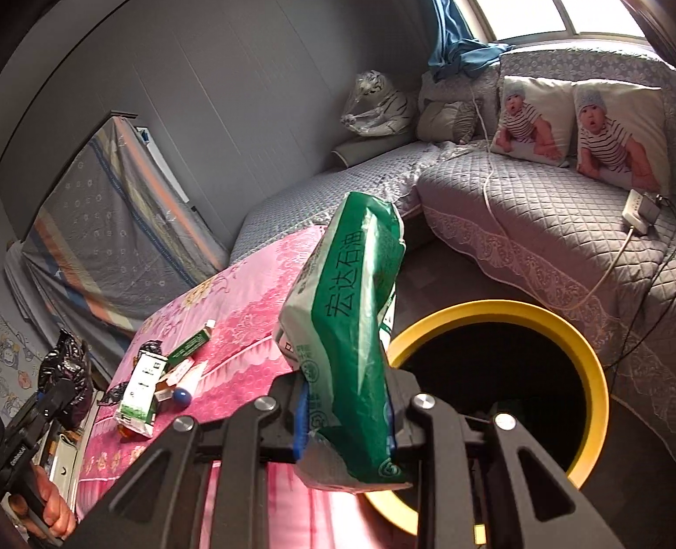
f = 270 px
[request] Say how much deeper the point at <386, 128> sits than the point at <508, 460>.
(A) 312.9cm
(B) 158.6cm
[reply] (B) 158.6cm
[request] Depth estimate for the point at <428, 369>, please.
(A) 3.3cm
(B) 7.1cm
(C) 15.1cm
(D) 32.1cm
[reply] (D) 32.1cm
[request] How much distance lies between the point at <338, 72> and the point at <370, 469>, point to point?
(A) 721.5cm
(B) 400.4cm
(C) 222.2cm
[reply] (C) 222.2cm
[request] As seen in the photo, which lies farther from the camera: the point at <197, 178> or the point at <370, 469>?
(A) the point at <370, 469>
(B) the point at <197, 178>
[reply] (B) the point at <197, 178>
